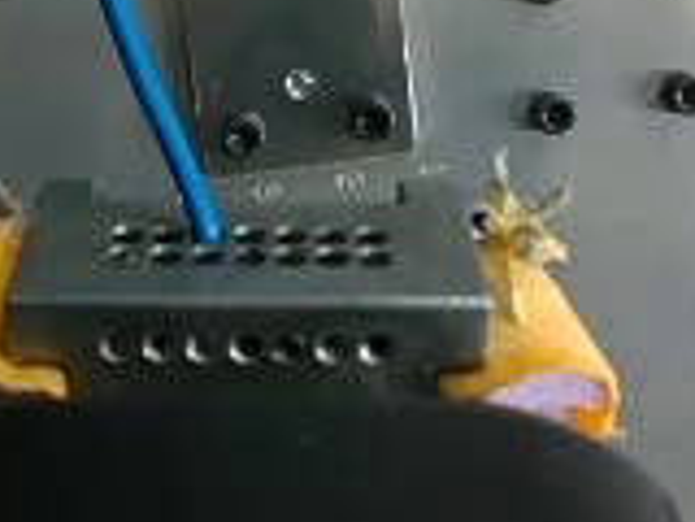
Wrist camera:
The depth of the spot at pixel (649,315) is 0.328 m.
Seen from the camera, the spot at pixel (45,106) lies at a depth of 0.307 m.
The distance between the lens and the spot at pixel (10,10) is 0.300 m.
The spot at pixel (58,45) is at a depth of 0.303 m.
The spot at pixel (501,63) sits 0.308 m from the camera.
The spot at pixel (267,2) is at a depth of 0.297 m.
The spot at pixel (432,15) is at a depth of 0.304 m.
From the spot at pixel (267,2) to the spot at pixel (10,10) it is 0.061 m.
